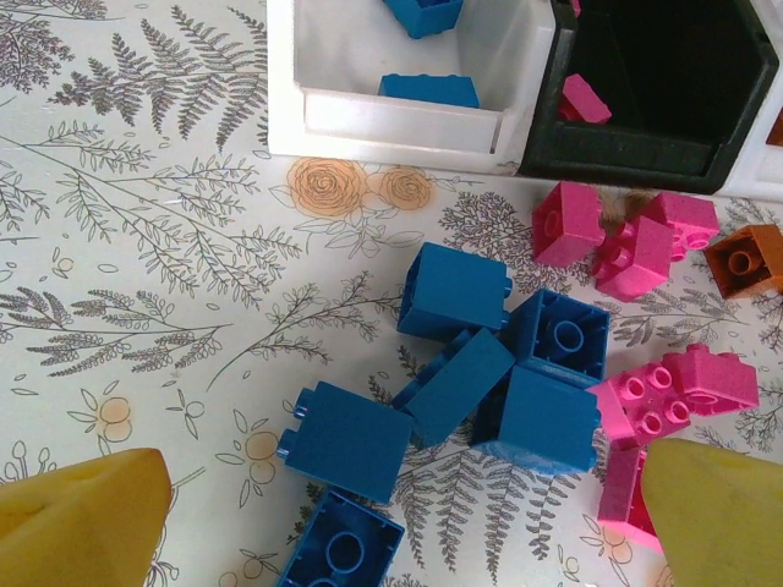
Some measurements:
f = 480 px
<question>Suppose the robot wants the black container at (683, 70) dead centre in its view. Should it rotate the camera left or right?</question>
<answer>right</answer>
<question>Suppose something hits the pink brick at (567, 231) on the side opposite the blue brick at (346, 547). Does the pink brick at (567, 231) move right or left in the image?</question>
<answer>left</answer>
